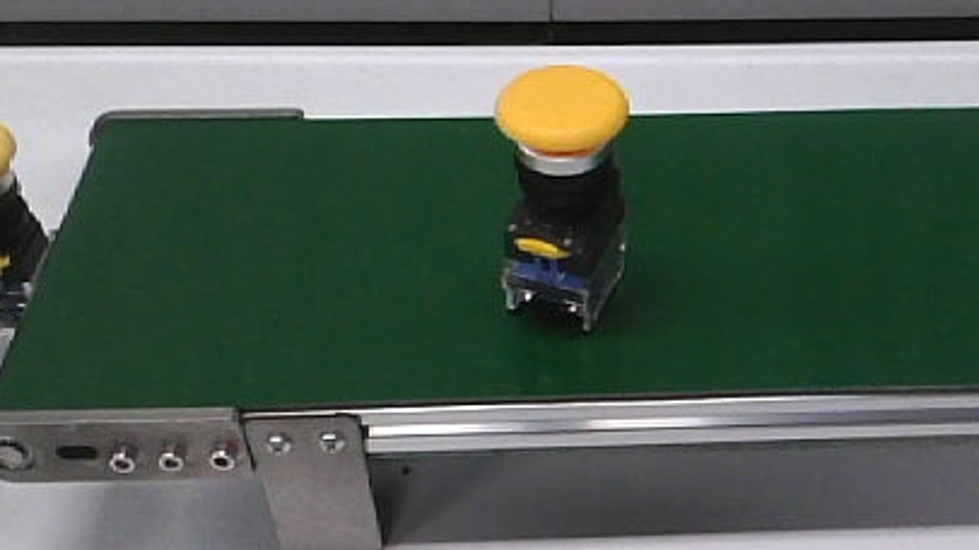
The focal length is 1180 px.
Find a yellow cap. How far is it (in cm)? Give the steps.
Location: (553, 109)
Endpoints: (497, 109), (628, 109)
Apparent span = 628 - 497 = 131 px
True span ~ 3.7 cm
Distance from the camera = focal length * true span / apparent span = 1180 * 3.7 / 131 = 33.3 cm
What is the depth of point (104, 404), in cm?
34.9
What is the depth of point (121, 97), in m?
0.57
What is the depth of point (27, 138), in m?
0.55
